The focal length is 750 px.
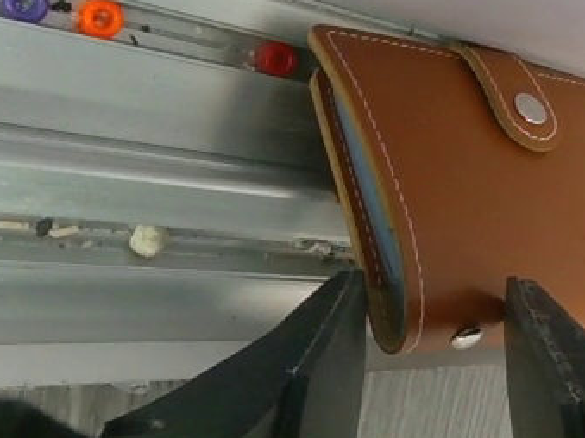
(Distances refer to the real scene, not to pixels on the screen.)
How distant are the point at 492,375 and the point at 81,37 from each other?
119mm

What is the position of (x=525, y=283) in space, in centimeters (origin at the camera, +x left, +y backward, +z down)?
(-4.2, -13.1, 1.2)

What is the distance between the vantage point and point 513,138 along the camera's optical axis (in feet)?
0.560

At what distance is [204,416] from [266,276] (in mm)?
84

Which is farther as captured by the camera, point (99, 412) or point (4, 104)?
point (4, 104)

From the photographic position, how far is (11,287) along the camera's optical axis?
0.144m

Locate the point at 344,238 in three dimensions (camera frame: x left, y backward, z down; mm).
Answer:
(-13, -174, 5)

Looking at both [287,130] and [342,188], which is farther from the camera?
[287,130]

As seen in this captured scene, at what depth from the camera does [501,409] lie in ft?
0.585

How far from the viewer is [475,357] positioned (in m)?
0.168

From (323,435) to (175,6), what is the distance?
0.109 meters

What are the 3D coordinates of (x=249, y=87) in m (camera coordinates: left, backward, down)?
(0.009, -0.183, -0.032)

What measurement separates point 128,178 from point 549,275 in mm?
90

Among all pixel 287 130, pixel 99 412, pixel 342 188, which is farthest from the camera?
pixel 287 130

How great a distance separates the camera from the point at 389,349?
0.145 metres

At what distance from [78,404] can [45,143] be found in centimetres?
5.7

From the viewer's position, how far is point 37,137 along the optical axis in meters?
0.166

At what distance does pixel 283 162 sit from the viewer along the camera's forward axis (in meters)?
0.190

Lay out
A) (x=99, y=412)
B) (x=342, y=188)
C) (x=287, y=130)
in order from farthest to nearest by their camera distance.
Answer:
(x=287, y=130) → (x=342, y=188) → (x=99, y=412)

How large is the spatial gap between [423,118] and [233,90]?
0.047m

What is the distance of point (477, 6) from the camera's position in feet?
0.495

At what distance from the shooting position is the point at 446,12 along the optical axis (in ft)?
0.538

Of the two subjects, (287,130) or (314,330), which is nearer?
(314,330)
